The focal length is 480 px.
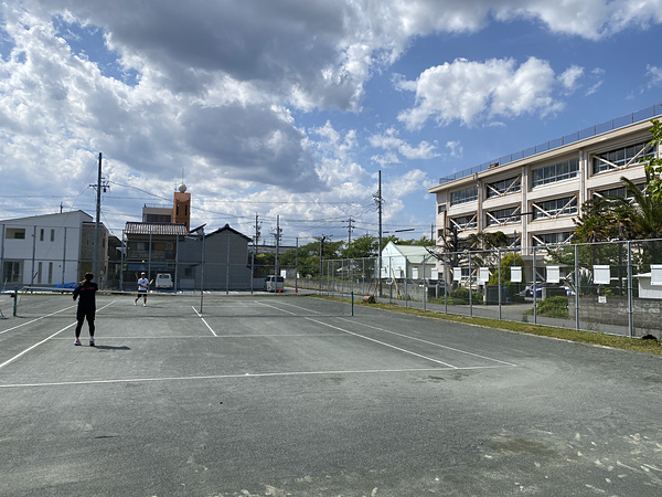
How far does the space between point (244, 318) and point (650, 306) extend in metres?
14.6

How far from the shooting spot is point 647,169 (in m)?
8.49

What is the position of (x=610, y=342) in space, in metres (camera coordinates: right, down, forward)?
(7.93, 2.68, 13.74)

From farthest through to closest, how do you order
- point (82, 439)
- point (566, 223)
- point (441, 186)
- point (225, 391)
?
point (441, 186) → point (566, 223) → point (225, 391) → point (82, 439)

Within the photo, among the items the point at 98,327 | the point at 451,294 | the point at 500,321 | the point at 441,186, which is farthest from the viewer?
the point at 441,186

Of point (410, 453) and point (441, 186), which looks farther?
point (441, 186)

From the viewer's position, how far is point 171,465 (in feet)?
14.9

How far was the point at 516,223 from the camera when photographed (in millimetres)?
48000

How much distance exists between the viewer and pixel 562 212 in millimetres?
42969

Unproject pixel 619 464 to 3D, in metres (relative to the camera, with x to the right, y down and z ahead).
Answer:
(2.84, 2.12, 4.77)

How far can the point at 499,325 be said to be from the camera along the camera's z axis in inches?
742

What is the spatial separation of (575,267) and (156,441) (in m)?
16.2

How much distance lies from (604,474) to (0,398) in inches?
299

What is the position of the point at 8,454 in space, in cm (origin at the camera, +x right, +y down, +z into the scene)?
(-315, 201, 473)

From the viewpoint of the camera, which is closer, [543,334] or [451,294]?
[543,334]

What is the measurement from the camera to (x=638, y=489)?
4.20 meters

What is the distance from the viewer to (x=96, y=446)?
5008 mm

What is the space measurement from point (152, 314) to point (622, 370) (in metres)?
18.3

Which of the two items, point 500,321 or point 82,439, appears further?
point 500,321

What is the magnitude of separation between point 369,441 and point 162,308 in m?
22.3

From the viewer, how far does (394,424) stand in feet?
19.5

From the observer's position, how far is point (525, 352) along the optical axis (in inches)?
485

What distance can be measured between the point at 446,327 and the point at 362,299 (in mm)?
15364
